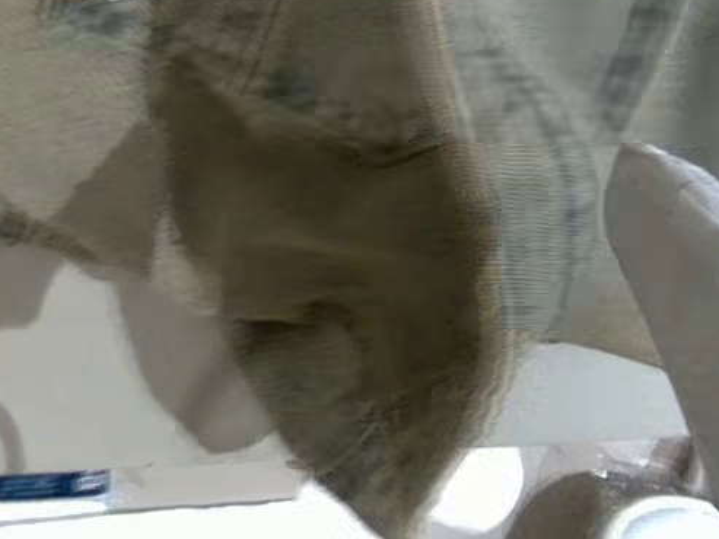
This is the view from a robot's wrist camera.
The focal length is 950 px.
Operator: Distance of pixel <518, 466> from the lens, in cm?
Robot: It's 62.1 cm away.
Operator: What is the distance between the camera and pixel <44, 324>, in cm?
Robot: It's 29.6 cm away.
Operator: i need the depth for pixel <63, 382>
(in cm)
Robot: Roughly 30.1 cm from the viewpoint.
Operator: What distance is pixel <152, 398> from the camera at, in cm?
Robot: Approximately 31.4 cm.
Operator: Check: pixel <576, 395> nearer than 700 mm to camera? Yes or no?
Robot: yes
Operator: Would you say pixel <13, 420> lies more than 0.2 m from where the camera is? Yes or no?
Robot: yes
